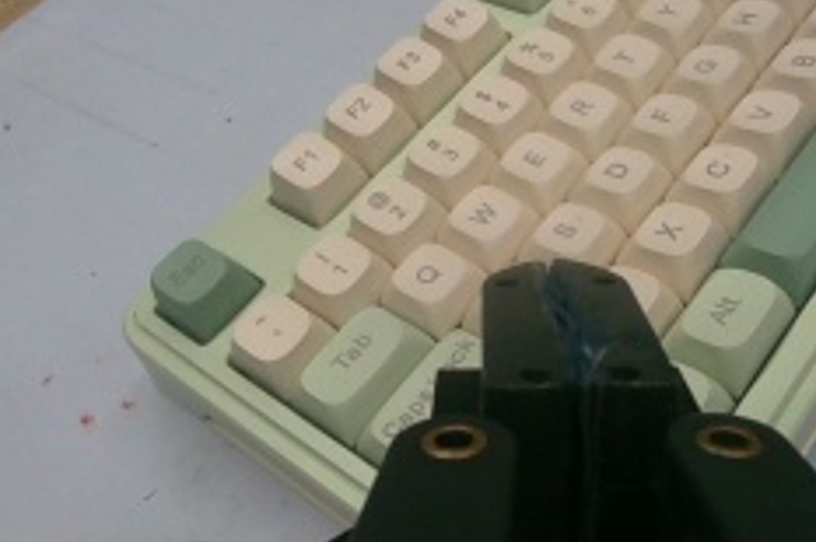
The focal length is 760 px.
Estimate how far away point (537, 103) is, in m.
0.180
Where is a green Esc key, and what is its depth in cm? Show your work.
Pixel: (201, 284)
Endpoints: (168, 322), (226, 257)
Apparent span = √((226 − 168)² + (322 − 257)²) = 87 px
Physical span ≈ 1.9 cm
Distance = focal length × physical span ÷ apparent span = 760 × 1.9 ÷ 87 = 16.6 cm
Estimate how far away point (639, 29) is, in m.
0.188
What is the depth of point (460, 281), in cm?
15.7
